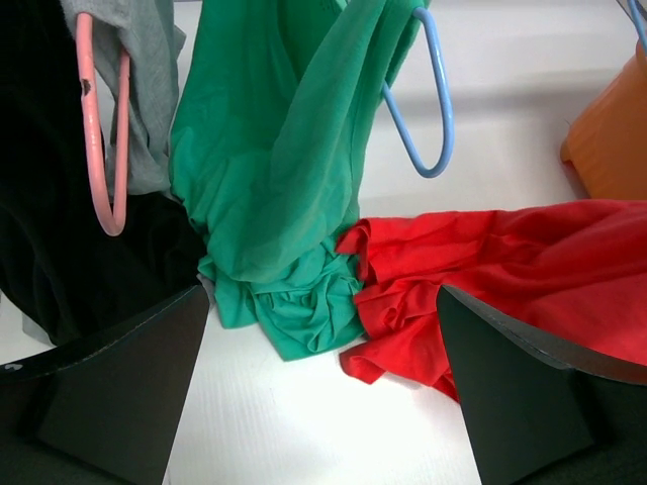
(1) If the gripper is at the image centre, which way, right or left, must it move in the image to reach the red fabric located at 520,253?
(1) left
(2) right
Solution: (2)
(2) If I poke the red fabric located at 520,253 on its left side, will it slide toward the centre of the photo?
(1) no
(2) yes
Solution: (1)
